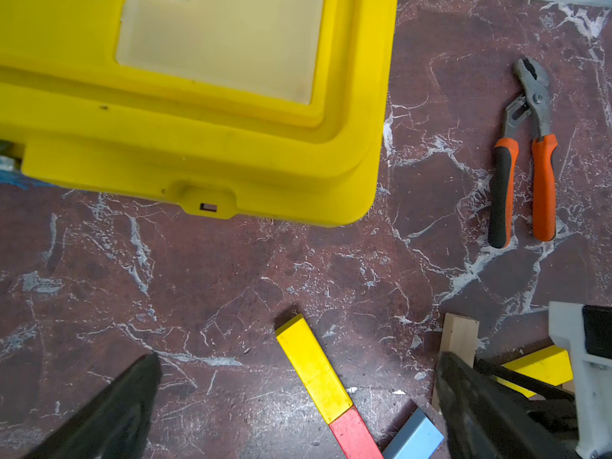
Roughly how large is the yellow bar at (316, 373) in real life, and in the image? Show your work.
Real size ≈ 9.5 cm
Opposite edges: (287, 323), (340, 415)
Size in the image = √((340 − 287)² + (415 − 323)²) = 106 px
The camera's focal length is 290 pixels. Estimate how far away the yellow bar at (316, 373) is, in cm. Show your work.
Distance from the camera = focal length × real size / size in the image = 290 × 9.5 / 106 = 26.0 cm
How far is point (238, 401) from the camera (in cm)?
26.4
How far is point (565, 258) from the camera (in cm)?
32.6
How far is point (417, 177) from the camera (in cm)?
30.4
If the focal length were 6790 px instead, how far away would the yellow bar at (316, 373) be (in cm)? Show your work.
Distance from the camera = focal length × real size / size in the image = 6790 × 9.5 / 106 = 608.5 cm
